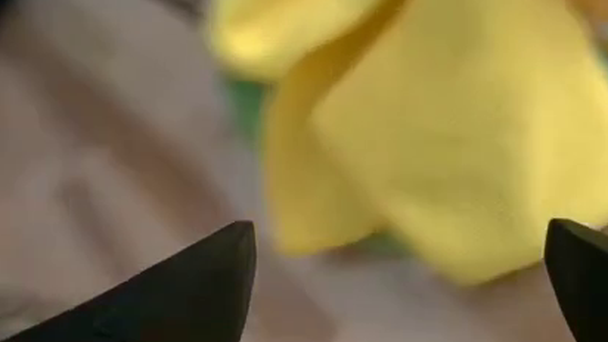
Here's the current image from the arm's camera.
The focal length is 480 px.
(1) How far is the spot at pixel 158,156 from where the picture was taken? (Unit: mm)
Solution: Depth: 320 millimetres.
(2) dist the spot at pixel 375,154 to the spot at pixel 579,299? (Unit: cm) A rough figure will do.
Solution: My estimate is 10 centimetres.
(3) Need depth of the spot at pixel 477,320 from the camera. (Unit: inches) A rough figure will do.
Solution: 8 inches or so.
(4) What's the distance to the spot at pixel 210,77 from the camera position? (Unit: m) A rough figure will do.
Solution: That's 0.32 metres.
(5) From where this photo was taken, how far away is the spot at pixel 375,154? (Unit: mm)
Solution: Approximately 184 millimetres.
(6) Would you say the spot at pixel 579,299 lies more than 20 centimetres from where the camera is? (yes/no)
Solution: no
